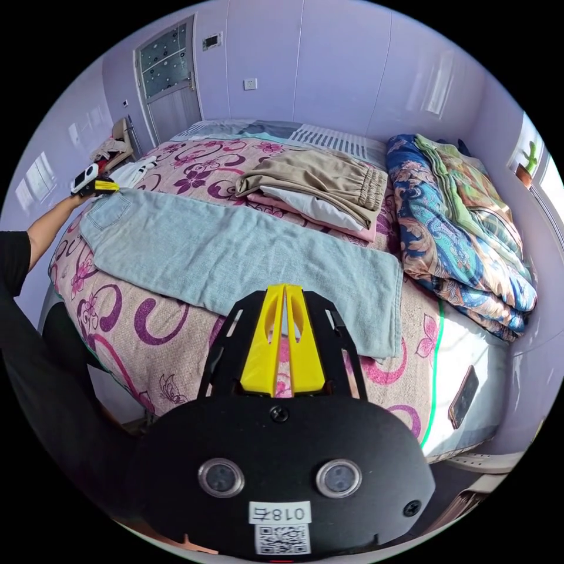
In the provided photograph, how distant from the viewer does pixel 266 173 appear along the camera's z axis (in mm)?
367

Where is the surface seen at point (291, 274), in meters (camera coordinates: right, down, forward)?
(0.020, -0.026, 0.333)

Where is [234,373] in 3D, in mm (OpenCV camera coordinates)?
(-20, 37, 63)

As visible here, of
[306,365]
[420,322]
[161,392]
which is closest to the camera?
[306,365]

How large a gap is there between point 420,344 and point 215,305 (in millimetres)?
444

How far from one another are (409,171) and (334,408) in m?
0.754

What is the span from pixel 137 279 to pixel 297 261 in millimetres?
372

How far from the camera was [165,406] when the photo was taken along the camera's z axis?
0.711 feet

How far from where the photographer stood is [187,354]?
0.253 meters

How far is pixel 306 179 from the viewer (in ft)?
1.215

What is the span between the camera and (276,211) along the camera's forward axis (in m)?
0.410

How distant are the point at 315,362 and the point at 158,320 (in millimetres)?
335

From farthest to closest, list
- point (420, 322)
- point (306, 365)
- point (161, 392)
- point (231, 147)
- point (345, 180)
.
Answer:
point (231, 147) → point (345, 180) → point (420, 322) → point (161, 392) → point (306, 365)

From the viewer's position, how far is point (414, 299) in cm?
32.3

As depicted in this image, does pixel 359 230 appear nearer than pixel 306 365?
No

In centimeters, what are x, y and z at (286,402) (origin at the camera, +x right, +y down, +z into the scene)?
(0.2, 3.9, 4.8)

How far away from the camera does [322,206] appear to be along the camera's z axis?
0.354 m

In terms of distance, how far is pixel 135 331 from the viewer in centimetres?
25.7

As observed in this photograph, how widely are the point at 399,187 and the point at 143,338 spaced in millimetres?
837

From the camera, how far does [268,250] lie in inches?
13.92

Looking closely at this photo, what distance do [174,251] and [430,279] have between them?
612 mm

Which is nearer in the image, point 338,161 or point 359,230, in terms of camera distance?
point 359,230
